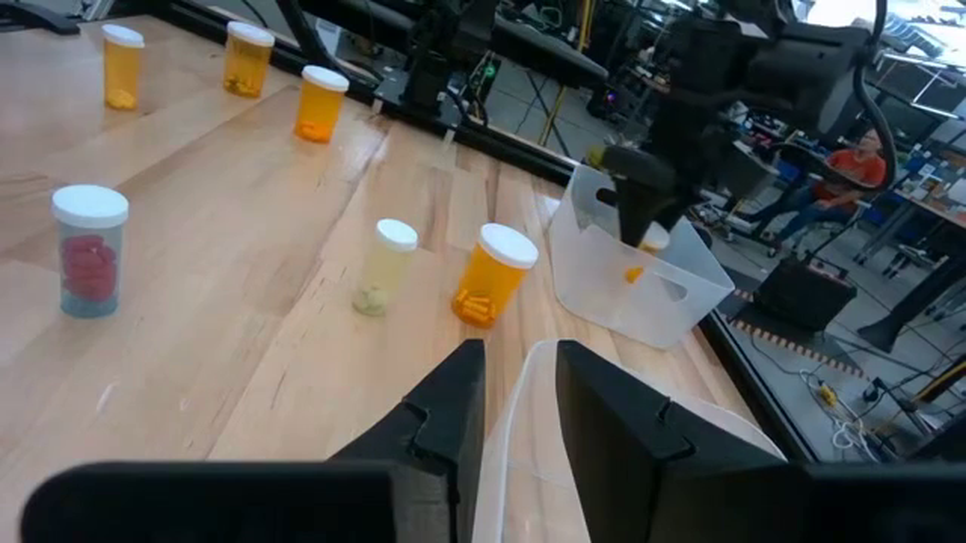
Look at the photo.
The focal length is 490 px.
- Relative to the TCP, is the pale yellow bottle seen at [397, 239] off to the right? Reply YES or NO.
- NO
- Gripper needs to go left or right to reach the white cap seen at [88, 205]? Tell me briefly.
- The white cap seen at [88, 205] lies to the gripper's left.
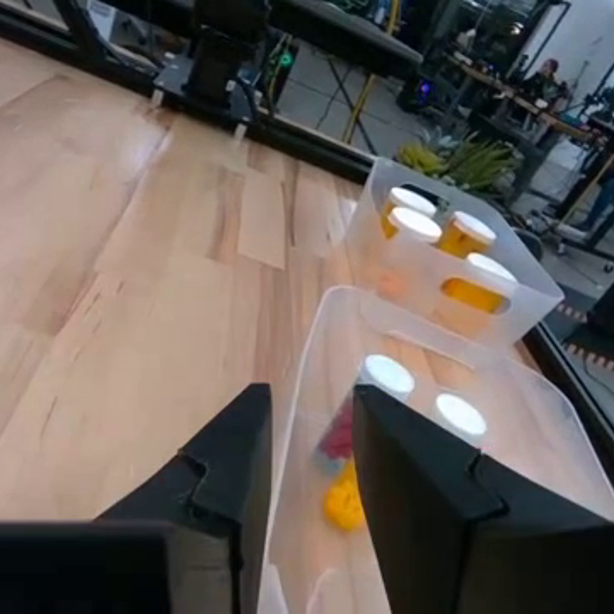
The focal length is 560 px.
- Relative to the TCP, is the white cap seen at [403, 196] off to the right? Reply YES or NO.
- YES
